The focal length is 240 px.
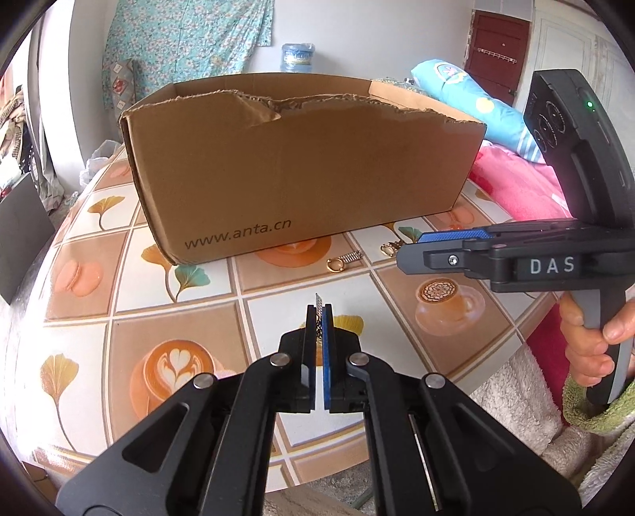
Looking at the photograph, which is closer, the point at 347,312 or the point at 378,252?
the point at 347,312

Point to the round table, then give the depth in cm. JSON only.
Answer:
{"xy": [119, 293], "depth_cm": 13.2}

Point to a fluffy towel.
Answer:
(528,401)

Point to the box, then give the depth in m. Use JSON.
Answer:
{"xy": [301, 174], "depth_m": 0.148}

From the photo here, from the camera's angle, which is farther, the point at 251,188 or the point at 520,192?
the point at 520,192

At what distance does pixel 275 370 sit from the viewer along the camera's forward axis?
0.073 meters

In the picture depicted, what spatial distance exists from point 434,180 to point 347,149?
108 mm

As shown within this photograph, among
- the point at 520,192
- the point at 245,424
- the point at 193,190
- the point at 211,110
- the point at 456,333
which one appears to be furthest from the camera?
the point at 520,192

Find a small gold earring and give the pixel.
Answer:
(319, 301)

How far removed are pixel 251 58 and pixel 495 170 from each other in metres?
1.965

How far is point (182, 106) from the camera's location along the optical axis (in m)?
0.088

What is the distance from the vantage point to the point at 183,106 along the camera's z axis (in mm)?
88

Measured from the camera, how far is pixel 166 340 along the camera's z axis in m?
0.118

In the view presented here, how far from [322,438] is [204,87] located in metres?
0.365

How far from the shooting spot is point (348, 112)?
4.98 inches

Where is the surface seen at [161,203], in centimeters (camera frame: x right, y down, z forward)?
(-9.2, -2.8, 11.9)

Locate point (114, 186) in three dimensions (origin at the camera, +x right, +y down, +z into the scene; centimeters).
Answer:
(-26.8, -8.7, 22.5)

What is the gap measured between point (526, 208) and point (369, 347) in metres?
0.334

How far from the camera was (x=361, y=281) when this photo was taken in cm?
17.1

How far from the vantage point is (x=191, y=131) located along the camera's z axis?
0.099m

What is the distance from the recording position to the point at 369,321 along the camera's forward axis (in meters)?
0.148
